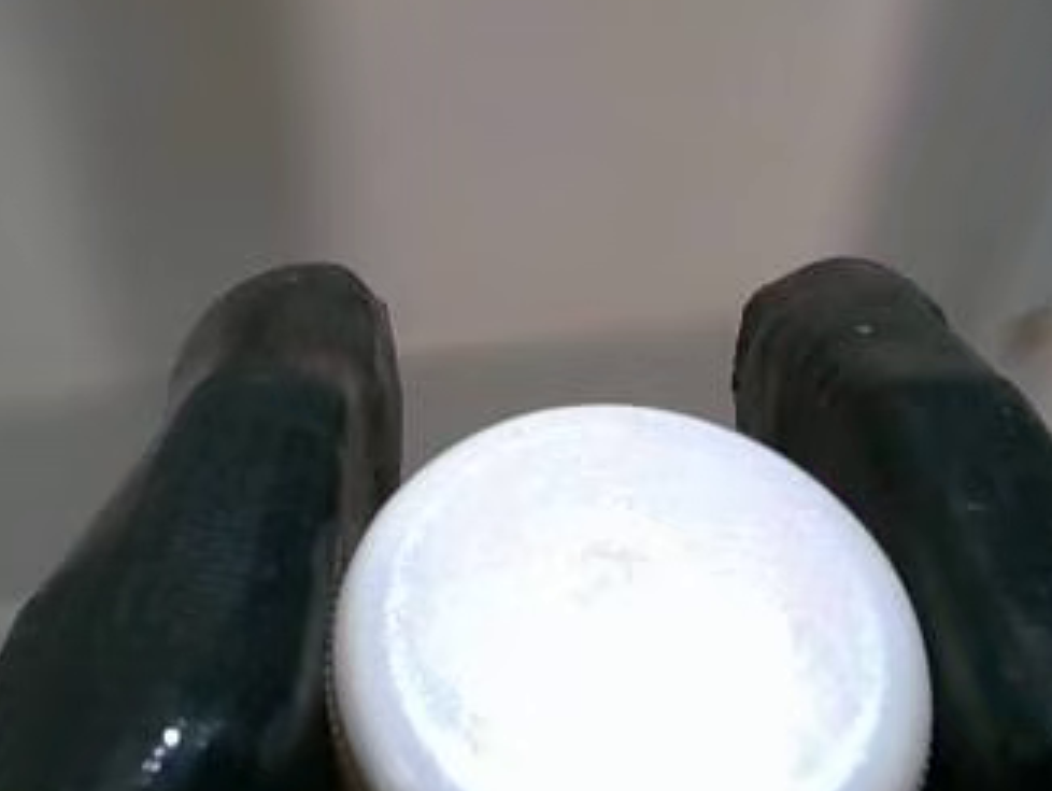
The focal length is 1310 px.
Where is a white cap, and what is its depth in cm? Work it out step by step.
Pixel: (630, 669)
Edge pixels: (337, 715), (930, 715)
Apparent size = 930 - 337 = 593 px
Actual size ≈ 2.7 cm
Distance from the camera = focal length × actual size / apparent size = 1310 × 2.7 / 593 = 6.0 cm
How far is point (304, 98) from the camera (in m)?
0.28
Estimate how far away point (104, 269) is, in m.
0.29
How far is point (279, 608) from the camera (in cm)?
6.0
